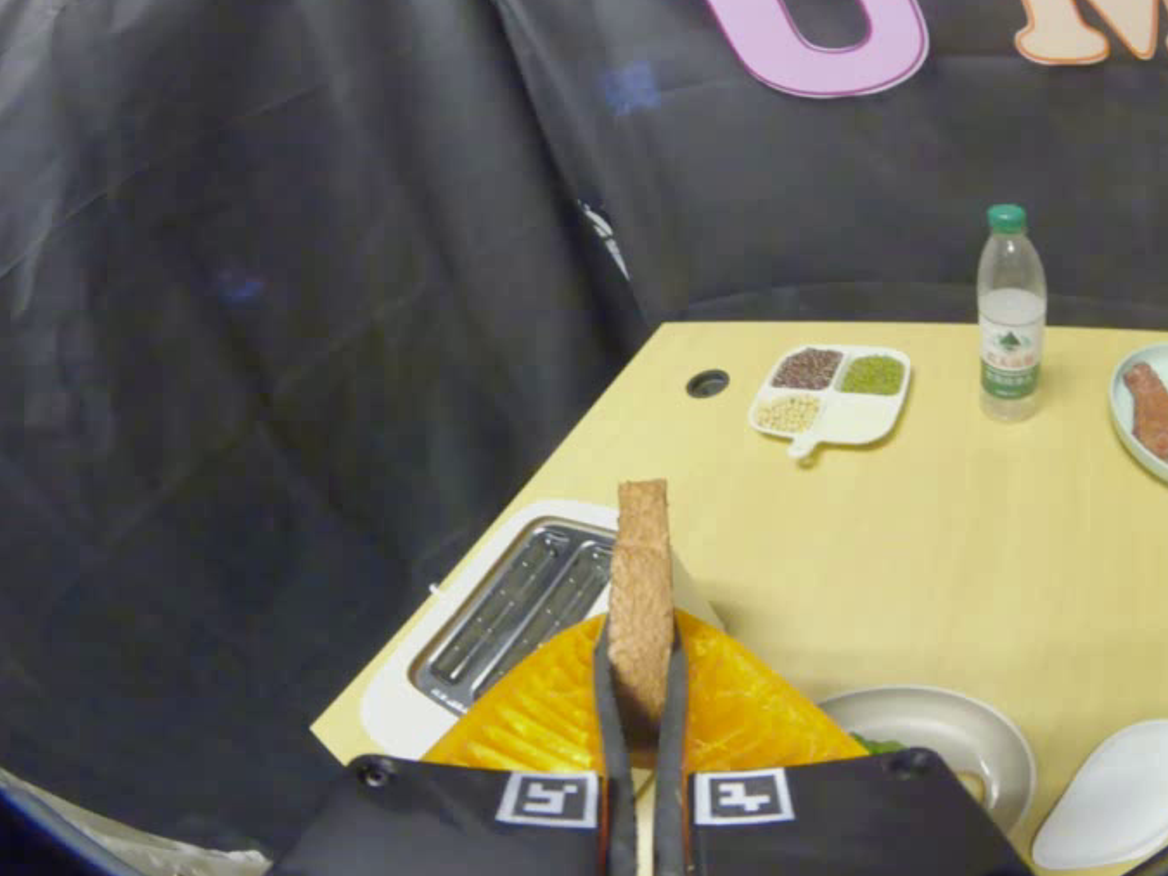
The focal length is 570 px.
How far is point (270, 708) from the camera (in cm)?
58.5
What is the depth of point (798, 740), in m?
0.080
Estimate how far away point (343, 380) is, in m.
0.678
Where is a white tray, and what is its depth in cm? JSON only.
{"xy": [860, 416], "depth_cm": 54.1}
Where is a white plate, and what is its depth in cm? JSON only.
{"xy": [936, 719], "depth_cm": 27.2}
